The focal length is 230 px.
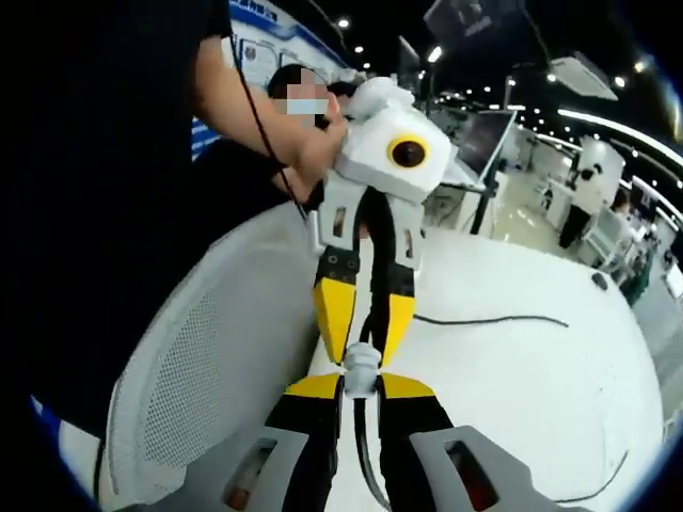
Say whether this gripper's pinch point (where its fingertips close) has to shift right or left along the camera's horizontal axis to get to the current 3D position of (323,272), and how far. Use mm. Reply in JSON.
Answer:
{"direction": "left", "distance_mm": 21}

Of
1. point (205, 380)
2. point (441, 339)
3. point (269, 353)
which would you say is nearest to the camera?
point (205, 380)

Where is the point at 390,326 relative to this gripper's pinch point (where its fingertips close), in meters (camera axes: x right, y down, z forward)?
(0.020, -0.022, 0.014)

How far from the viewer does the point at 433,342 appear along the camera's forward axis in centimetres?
31.8

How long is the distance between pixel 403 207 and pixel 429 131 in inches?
2.45

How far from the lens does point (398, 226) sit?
0.160 metres

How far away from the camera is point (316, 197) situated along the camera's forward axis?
152mm

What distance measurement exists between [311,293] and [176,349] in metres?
0.240

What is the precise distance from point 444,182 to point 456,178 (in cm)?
5.1

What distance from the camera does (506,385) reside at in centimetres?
24.9

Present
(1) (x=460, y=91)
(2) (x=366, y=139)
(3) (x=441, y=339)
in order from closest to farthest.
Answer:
(2) (x=366, y=139) < (3) (x=441, y=339) < (1) (x=460, y=91)

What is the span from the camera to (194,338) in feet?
0.597

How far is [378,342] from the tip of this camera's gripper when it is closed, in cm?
2.3

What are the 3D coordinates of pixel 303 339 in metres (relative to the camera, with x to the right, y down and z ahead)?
(-0.073, 0.113, 0.322)

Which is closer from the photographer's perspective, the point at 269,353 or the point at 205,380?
the point at 205,380

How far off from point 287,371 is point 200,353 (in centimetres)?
13.1

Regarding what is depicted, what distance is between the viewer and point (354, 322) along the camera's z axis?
0.344m

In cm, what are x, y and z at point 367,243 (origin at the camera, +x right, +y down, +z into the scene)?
(3.6, -4.9, 52.1)

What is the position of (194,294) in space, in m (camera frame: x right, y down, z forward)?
(-0.165, 0.032, 0.194)

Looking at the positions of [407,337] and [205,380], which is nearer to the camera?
[205,380]

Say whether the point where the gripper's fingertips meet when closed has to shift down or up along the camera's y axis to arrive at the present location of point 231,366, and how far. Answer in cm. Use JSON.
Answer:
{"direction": "down", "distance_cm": 5.5}

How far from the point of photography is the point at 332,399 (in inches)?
3.08

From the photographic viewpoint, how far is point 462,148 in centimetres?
68.5

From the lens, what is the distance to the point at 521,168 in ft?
12.793

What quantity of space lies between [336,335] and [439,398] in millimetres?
220

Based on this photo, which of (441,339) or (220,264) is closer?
(220,264)

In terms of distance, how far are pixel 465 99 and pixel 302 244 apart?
5665mm
